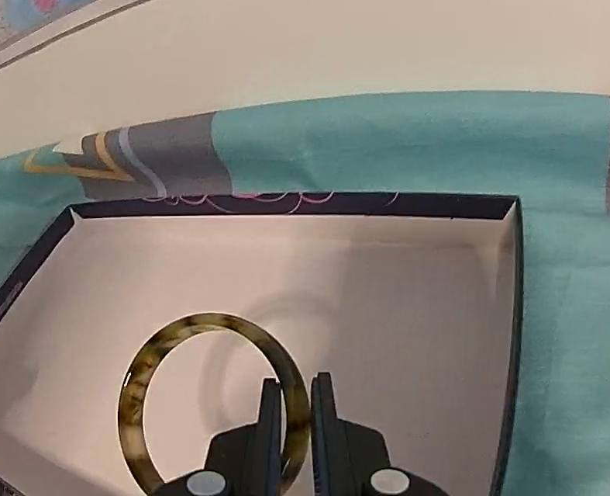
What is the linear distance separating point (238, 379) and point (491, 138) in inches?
7.37

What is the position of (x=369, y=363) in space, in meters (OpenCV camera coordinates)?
(0.027, 0.048, 0.193)

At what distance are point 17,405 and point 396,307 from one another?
0.710 ft

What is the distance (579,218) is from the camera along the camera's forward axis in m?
0.21

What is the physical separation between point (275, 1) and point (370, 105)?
0.283 ft

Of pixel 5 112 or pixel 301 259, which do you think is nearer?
pixel 301 259

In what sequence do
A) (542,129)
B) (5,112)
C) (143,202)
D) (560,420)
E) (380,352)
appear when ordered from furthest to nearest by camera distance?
1. (5,112)
2. (143,202)
3. (542,129)
4. (380,352)
5. (560,420)

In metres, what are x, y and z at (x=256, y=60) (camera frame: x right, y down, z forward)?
(-0.031, -0.122, 0.291)

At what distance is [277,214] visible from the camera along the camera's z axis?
255 millimetres

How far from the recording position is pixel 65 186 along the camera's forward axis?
0.42 m

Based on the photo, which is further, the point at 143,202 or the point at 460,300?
the point at 143,202

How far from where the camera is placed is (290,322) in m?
0.22

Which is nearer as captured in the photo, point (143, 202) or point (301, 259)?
point (301, 259)

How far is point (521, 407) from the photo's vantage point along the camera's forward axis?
0.524 ft

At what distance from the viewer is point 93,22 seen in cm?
30.6

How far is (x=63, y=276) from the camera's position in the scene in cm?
29.3

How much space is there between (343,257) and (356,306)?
0.03m

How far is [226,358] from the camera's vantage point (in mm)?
215

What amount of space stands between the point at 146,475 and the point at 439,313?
137mm

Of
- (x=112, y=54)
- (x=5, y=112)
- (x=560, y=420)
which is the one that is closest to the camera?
(x=560, y=420)

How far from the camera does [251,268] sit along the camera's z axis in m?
0.25

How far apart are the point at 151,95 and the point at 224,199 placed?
138mm

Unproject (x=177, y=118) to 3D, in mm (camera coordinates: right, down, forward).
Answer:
(-96, -99, 341)
